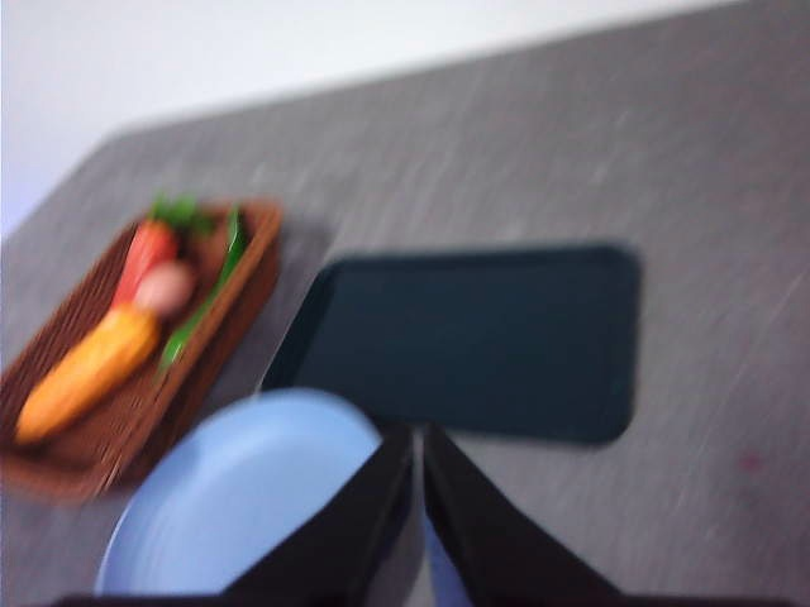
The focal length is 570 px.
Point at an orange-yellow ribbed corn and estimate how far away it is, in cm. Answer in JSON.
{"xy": [124, 338], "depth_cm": 47.2}
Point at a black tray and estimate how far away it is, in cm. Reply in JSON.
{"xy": [513, 342], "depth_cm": 38.8}
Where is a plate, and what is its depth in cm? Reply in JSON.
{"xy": [248, 477], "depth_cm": 39.7}
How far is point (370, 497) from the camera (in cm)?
8.8
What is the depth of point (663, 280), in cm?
38.1
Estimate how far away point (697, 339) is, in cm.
34.5
